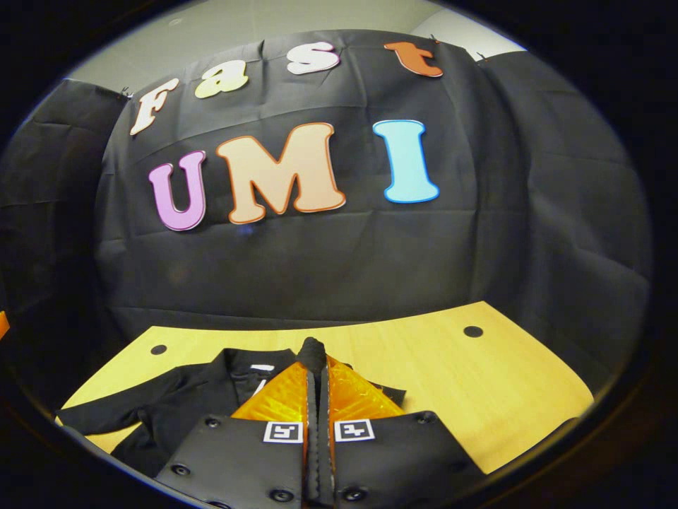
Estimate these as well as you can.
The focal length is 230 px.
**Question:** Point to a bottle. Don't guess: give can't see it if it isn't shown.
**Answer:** can't see it

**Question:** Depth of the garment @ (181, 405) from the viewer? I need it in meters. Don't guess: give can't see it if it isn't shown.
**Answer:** 0.258

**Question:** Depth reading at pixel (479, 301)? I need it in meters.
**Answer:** 0.714

